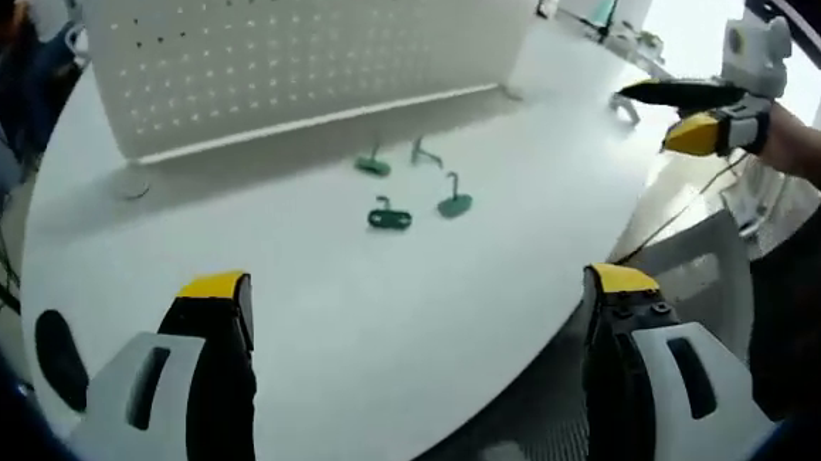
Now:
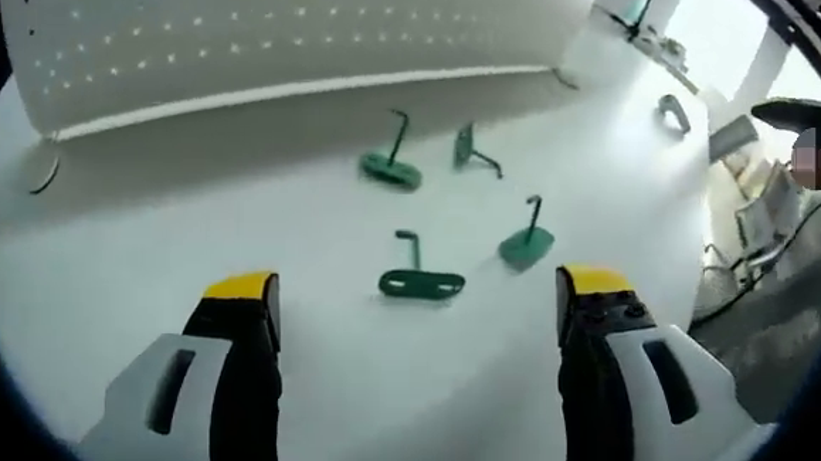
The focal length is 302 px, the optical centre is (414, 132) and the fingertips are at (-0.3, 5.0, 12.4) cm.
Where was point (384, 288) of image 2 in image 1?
[369, 222]
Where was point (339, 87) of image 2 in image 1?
[336, 118]
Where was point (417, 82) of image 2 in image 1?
[392, 110]
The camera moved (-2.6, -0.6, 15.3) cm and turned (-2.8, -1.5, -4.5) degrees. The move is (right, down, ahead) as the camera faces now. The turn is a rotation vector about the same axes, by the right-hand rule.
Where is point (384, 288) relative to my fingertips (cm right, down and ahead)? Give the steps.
In image 1: (369, 222)
Lens distortion: too large to triangulate
Depth by eye ≈ 13.6 cm
Right of the camera ≈ -1.5 cm
Down from the camera ≈ 7.8 cm
From the fingertips = (right, down, depth) - fingertips = (-1.5, 7.8, 13.6) - (-0.3, 5.0, 12.4) = (-1.2, 2.8, 1.2) cm
Is that point where the fingertips would close? no
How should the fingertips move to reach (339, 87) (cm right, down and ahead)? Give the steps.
In image 1: (336, 118)
Lens distortion: too large to triangulate
Depth by eye ≈ 26.7 cm
Right of the camera ≈ -6.8 cm
Down from the camera ≈ -4.1 cm
From the fingertips = (right, down, depth) - fingertips = (-6.8, -4.1, 26.7) - (-0.3, 5.0, 12.4) = (-6.5, -9.1, 14.3) cm
Is that point where the fingertips would close? no
